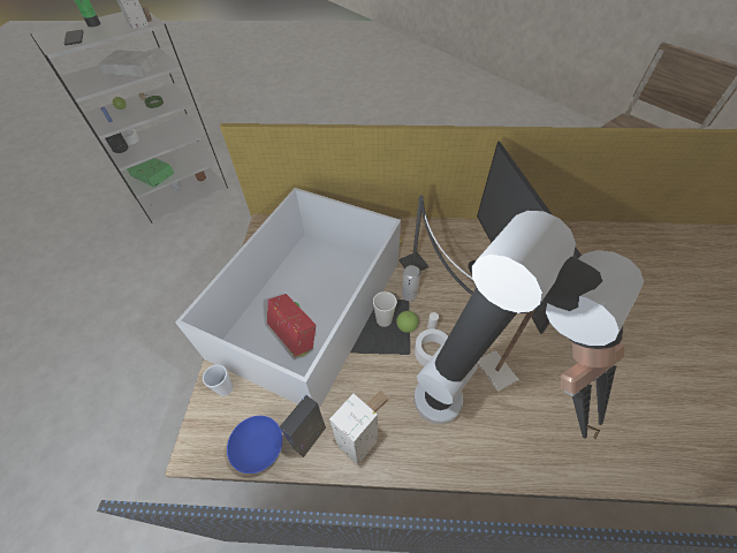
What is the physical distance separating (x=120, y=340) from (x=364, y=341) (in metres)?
1.452

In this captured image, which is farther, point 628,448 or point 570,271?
point 628,448

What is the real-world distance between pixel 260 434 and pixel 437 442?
0.476 m

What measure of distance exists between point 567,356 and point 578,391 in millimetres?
621

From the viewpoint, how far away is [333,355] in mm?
1047

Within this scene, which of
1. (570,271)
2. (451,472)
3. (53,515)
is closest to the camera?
(570,271)

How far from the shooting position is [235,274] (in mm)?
1182

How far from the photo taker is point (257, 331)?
125.0 cm

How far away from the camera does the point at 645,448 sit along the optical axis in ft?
3.333

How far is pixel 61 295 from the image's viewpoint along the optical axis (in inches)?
84.23

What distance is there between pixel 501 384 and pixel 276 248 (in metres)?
0.850

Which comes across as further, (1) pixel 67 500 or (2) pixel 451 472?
(1) pixel 67 500

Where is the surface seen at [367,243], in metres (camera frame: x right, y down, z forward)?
(-0.002, -0.118, 1.390)

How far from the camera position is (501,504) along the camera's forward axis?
1.491 m

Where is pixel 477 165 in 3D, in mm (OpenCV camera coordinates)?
(382, -390, 1355)

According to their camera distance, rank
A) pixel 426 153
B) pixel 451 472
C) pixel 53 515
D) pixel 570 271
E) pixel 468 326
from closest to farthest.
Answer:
pixel 570 271 → pixel 468 326 → pixel 451 472 → pixel 426 153 → pixel 53 515

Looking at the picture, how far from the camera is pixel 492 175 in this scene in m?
1.268

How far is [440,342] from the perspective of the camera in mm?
1204

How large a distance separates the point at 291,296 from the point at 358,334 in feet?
0.919

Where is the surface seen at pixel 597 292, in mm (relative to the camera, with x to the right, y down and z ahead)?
(327, 22, 554)

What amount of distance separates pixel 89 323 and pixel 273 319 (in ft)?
4.903

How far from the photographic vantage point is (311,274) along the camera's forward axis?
1389mm
